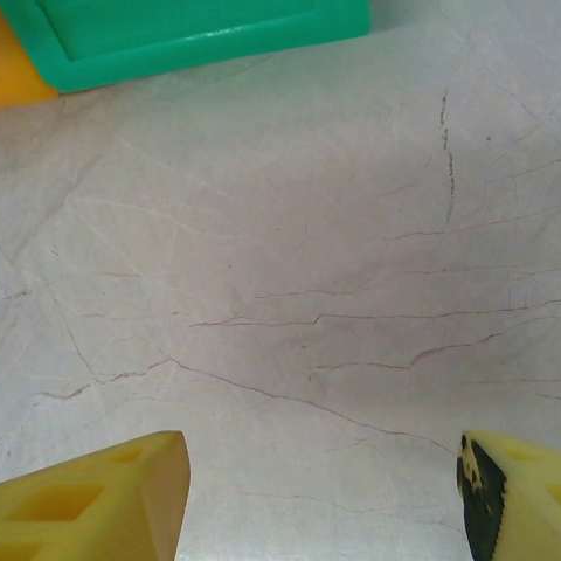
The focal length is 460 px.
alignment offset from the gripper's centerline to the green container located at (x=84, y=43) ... 8.0 centimeters left, then 7.7 centimeters up
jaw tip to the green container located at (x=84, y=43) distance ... 15.4 centimeters
